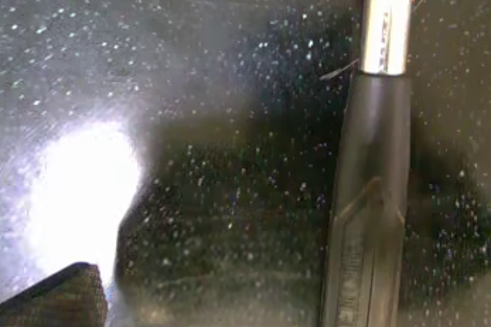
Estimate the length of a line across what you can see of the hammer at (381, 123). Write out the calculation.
Real span: about 1.4 cm
Edges: (345, 119), (409, 127)
Span in pixels = sqrt((409 - 345)^2 + (127 - 119)^2) = 64 px
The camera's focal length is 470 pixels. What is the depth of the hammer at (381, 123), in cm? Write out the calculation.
Distance = focal length * real span / span in pixels = 470 * 1.4 / 64 = 10.3 cm
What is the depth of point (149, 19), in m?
0.103
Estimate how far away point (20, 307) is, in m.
0.074
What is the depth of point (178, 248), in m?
0.109
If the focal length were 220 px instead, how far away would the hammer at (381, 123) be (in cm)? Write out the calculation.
Distance = focal length * real span / span in pixels = 220 * 1.4 / 64 = 4.8 cm
